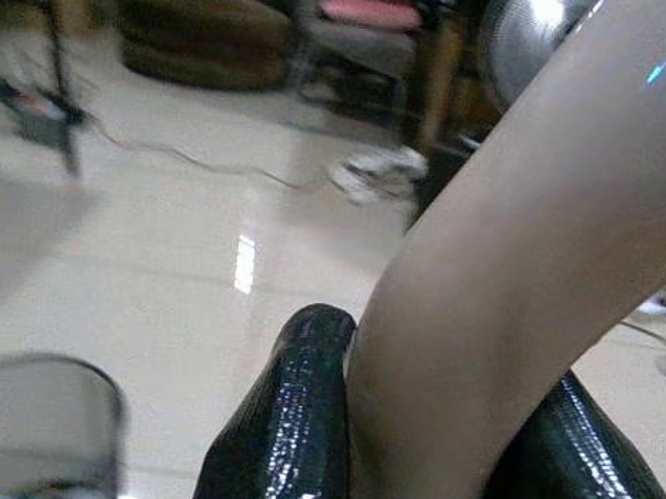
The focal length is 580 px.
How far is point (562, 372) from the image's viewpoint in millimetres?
59

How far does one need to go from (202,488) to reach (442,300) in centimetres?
3.1

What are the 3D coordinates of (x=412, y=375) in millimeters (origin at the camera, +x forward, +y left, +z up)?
(60, -8, -13)

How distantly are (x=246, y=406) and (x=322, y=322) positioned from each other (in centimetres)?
1.7

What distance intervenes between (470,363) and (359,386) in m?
0.014

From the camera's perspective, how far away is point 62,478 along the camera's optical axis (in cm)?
80.8

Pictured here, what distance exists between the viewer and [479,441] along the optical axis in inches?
2.38

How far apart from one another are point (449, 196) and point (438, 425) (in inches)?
0.96

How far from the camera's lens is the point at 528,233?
5.5cm

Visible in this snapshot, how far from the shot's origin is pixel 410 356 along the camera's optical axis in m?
0.060

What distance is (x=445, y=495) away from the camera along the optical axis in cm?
6.4

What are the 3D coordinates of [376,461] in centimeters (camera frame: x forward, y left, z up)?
(6.5, -0.5, -2.4)

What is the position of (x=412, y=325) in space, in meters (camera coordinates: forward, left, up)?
(0.059, -0.008, -0.008)

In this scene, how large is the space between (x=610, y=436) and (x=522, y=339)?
1.5 cm

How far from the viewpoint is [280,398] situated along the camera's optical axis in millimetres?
61

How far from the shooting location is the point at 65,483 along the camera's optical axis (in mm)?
799

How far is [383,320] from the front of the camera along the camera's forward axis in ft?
0.205
